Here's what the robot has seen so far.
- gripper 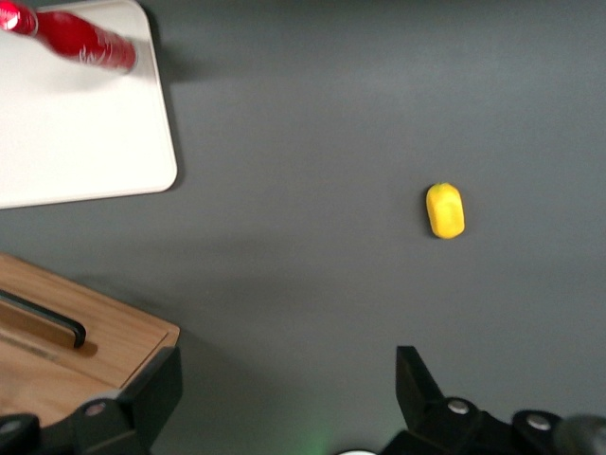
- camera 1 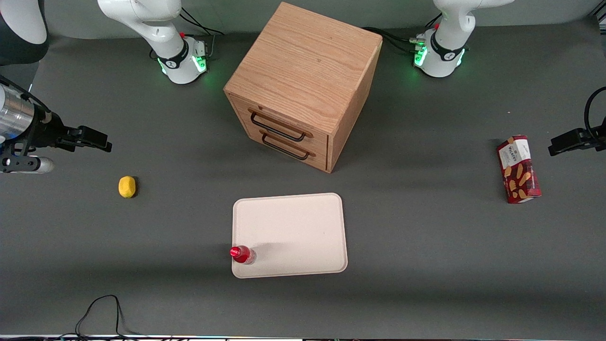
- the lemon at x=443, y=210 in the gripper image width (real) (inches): 1.9
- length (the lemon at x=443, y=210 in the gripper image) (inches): 3.2
